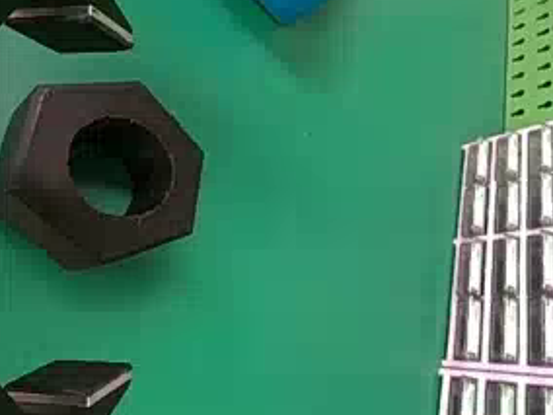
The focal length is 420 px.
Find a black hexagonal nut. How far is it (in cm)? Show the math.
Location: (110, 119)
Edges: (90, 84), (97, 263)
Apparent size = √((97 − 90)² + (263 − 84)²) = 179 px
Actual size ≈ 8.6 cm
Depth = focal length × actual size / apparent size = 420 × 8.6 / 179 = 20.2 cm
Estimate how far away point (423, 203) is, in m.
0.532
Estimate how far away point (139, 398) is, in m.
0.243
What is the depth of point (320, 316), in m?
0.367
